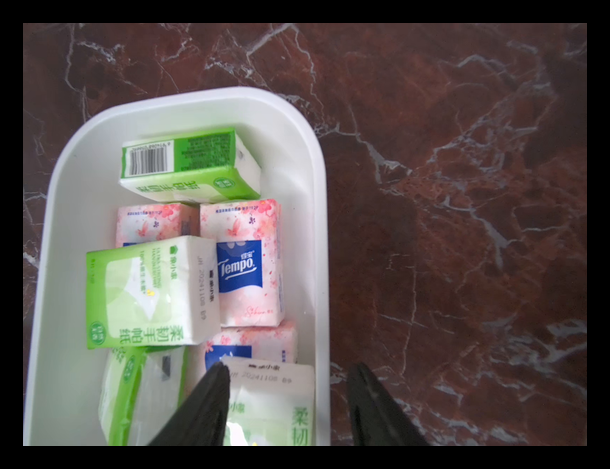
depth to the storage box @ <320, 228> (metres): 0.11
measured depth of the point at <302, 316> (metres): 0.16
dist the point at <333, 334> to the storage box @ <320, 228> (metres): 0.09
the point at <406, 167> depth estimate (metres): 0.17
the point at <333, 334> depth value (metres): 0.17
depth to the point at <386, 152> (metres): 0.17
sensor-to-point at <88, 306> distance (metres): 0.13
